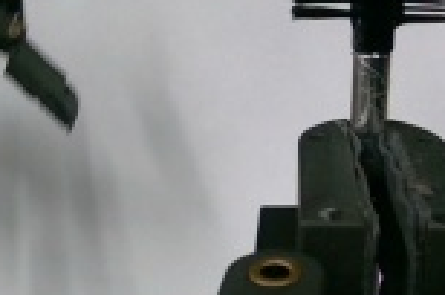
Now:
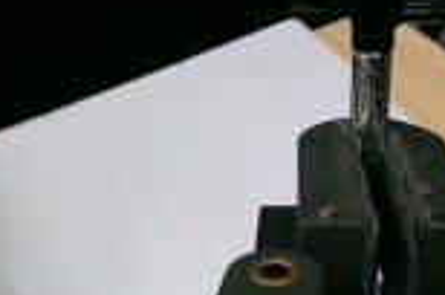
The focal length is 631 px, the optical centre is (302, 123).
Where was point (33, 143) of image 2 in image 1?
out of view
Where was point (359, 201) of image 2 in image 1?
on the gripper
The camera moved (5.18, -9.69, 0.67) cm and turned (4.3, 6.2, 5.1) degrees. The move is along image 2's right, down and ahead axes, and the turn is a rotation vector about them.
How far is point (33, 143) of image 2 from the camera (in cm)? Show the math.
Same point in image 1: out of view, so can't triangulate
Depth: about 51.9 cm
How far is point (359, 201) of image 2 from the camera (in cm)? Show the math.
Same point in image 1: it moves with the camera, so can't triangulate
Depth: about 8.3 cm
